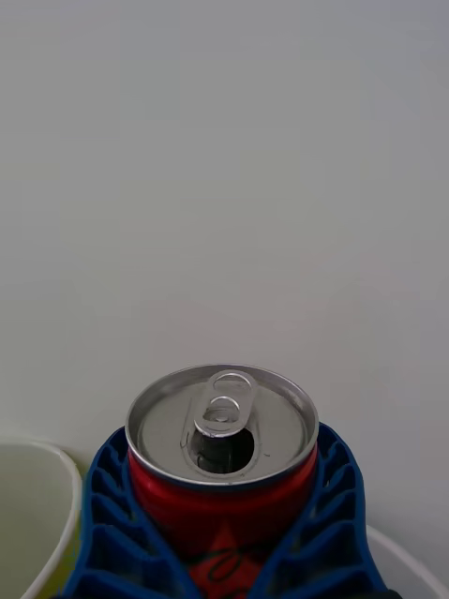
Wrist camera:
- Estimate depth: the surface at column 321, row 60. In m, please.
= 0.164
- For the log: distance between the surface at column 270, row 272 and the surface at column 232, row 213? In m, please.
= 0.036
- Report the depth value at the surface at column 71, row 449. In m, please.
= 0.288
- Is the surface at column 183, row 351 nearer to the point the photo was taken from than the surface at column 412, row 189?
= No.
- How far does the camera sit from the surface at column 293, row 328? In m, please.
= 0.196
- For this image, determine the depth of the surface at column 232, row 213. In m, please.
= 0.188
